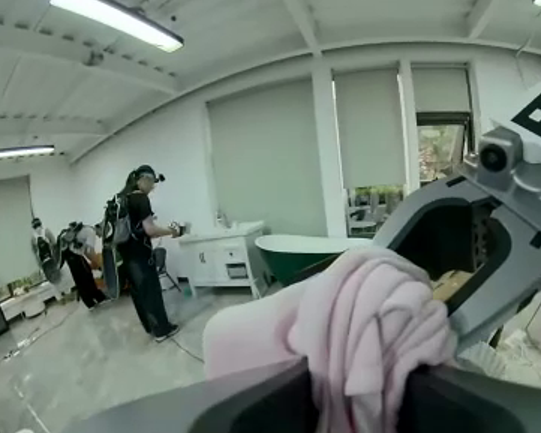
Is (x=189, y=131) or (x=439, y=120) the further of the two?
(x=189, y=131)

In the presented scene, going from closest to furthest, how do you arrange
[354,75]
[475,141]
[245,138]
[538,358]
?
[538,358] < [475,141] < [354,75] < [245,138]

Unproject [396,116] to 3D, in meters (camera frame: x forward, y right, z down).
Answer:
(2.268, 1.364, -1.229)

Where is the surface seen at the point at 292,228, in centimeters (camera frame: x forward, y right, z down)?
(294.3, 28.3, 15.2)

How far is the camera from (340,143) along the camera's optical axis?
2600mm

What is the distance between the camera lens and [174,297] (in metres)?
3.168

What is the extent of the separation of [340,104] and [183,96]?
2222 millimetres

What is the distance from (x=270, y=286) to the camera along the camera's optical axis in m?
2.795

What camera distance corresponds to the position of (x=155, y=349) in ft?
6.322

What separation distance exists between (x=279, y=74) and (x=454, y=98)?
2.118m

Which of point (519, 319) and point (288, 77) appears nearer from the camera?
point (519, 319)

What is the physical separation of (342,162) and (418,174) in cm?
91.8

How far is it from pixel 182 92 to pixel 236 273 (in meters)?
2.454

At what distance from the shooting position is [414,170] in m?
2.154

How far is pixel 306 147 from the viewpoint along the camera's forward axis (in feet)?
9.014

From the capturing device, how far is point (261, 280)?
8.895ft

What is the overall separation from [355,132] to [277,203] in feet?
4.272

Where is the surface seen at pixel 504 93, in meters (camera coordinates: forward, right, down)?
(1.543, 2.450, -1.584)

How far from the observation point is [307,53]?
2.455 meters

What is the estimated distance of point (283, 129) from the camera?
283.8cm

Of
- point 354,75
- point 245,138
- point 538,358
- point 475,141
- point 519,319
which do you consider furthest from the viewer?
point 245,138

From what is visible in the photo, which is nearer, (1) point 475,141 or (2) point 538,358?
(2) point 538,358

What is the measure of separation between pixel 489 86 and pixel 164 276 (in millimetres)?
4965
